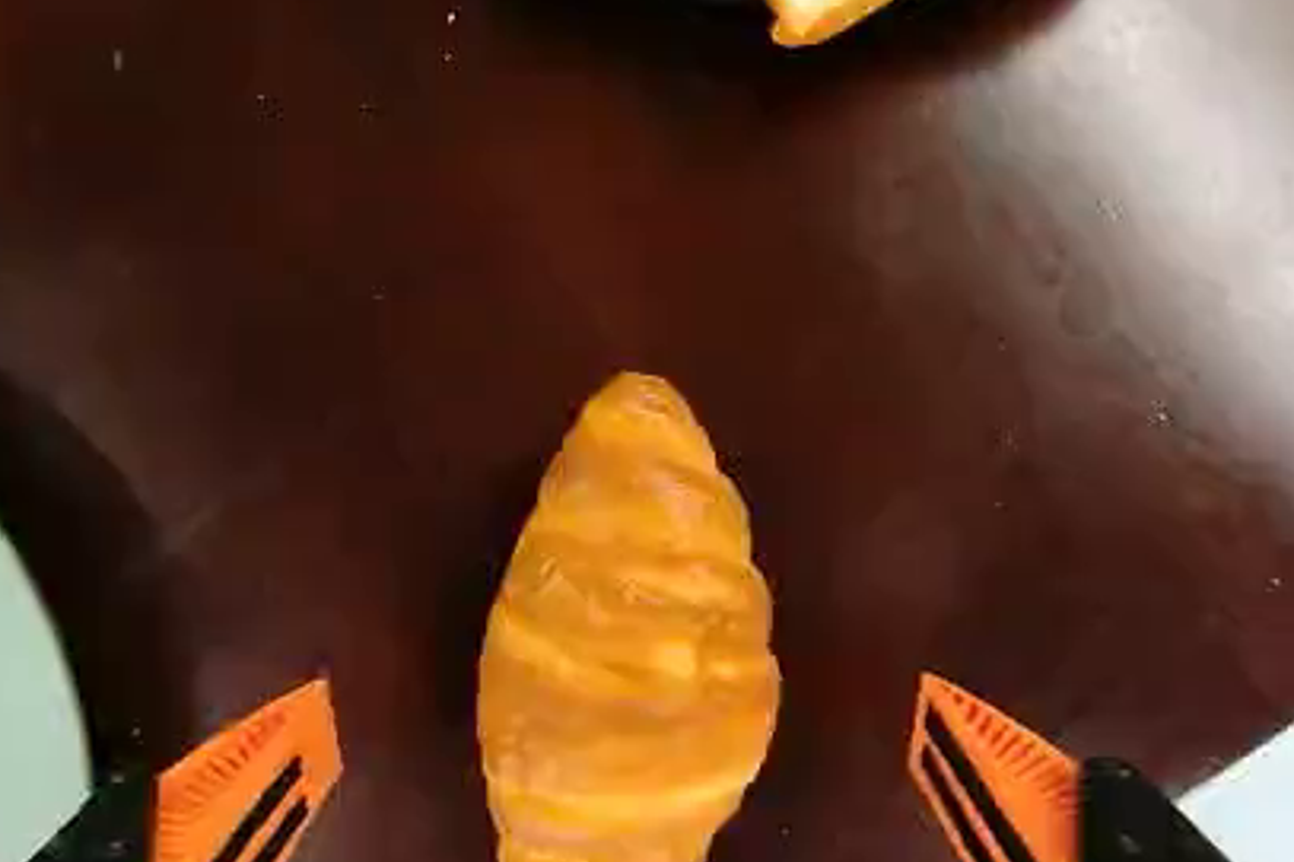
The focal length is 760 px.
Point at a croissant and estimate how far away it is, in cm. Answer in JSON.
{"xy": [627, 701], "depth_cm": 15.1}
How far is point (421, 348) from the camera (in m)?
0.193
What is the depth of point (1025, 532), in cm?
19.3
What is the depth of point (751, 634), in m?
0.166
